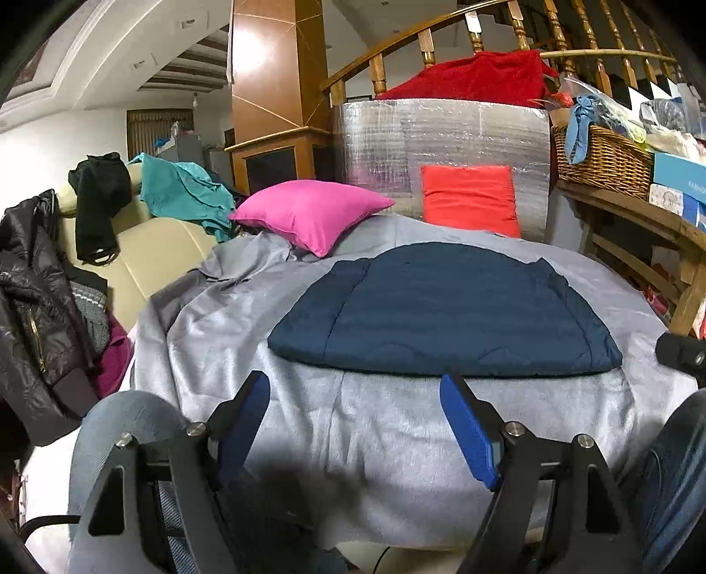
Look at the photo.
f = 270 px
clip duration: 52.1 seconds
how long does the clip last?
the clip lasts 52.1 seconds.
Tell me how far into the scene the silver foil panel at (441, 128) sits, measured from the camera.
~38.0 inches
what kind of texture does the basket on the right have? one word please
woven
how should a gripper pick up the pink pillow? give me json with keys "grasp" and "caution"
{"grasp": "pinch a corner or edge and lift slowly", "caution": "it's soft and will sag, so keep a firm hold"}
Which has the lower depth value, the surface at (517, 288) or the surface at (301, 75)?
the surface at (517, 288)
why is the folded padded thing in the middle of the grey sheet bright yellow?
it's not yellow, it's dark navy blue.
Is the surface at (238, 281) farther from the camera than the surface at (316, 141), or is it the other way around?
the surface at (316, 141)
